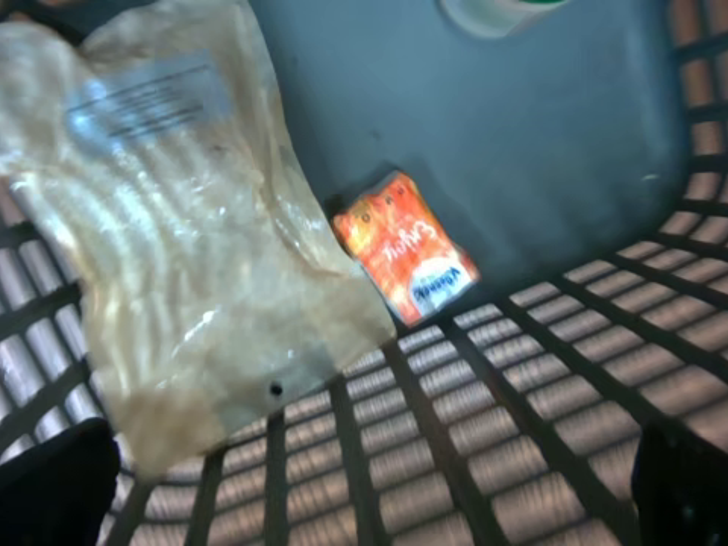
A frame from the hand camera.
1. Checking: how far is the orange packet located at (405, 249) from my camera right now (centimetres)?
27.6 centimetres
2. Checking: how far is the basket located at (713, 304) from my camera right now (centimetres)?
22.7 centimetres
3. Checking: how far is point (228, 431) from my camera right now (centimetres)?
25.9 centimetres
4. Checking: how far is point (138, 55) from my camera right now (centimetres)?
23.2 centimetres
5. Checking: how far is point (299, 126) from my camera right now (centimetres)?
28.1 centimetres
6. Checking: how far is point (217, 125) from my camera right now (centimetres)?
24.7 centimetres
7. Need depth of point (604, 428) from the camera. Report lengths in centimetres.
18.1 centimetres
